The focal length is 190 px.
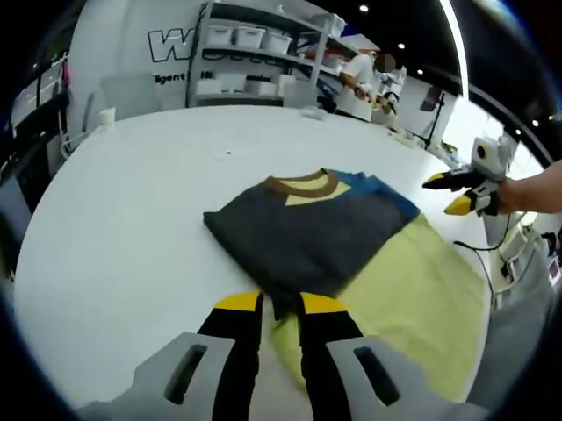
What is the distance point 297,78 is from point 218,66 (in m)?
1.275

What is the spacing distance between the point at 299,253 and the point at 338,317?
110mm

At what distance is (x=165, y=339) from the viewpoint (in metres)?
0.096

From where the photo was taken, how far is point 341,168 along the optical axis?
39.6 centimetres

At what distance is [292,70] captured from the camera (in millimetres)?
2318

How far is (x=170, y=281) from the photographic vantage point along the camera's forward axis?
0.137m

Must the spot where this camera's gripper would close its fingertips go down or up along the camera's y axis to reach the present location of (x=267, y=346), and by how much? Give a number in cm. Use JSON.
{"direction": "down", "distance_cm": 5.3}

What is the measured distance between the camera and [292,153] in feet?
1.342

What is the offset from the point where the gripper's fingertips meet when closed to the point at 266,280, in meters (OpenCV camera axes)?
(-0.013, 0.010, 0.029)

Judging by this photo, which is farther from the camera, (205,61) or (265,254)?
(205,61)

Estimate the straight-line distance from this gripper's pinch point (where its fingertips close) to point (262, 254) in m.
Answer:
0.056

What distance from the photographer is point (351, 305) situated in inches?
6.02

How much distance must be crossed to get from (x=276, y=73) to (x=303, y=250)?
9.714 ft

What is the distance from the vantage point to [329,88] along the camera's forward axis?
2894mm

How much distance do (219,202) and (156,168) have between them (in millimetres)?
157

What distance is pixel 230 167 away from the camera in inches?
12.00

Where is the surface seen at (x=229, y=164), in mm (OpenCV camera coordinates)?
(-98, -81, 314)

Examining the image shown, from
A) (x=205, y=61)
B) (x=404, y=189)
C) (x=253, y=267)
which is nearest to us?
(x=253, y=267)

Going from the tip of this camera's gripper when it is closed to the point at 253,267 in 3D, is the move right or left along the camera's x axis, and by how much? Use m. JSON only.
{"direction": "left", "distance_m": 0.026}

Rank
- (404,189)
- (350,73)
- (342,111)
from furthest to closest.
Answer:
(342,111) → (350,73) → (404,189)

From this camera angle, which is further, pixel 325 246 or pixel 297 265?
pixel 325 246

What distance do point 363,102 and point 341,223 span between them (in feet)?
4.743

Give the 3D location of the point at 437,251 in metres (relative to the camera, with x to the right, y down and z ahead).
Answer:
(0.268, 0.072, 0.239)

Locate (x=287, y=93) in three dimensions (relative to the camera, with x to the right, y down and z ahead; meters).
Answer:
(0.033, -1.367, 1.881)

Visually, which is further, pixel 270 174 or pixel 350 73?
pixel 350 73

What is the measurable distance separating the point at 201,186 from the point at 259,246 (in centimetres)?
13.5

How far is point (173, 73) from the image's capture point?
1.486 meters
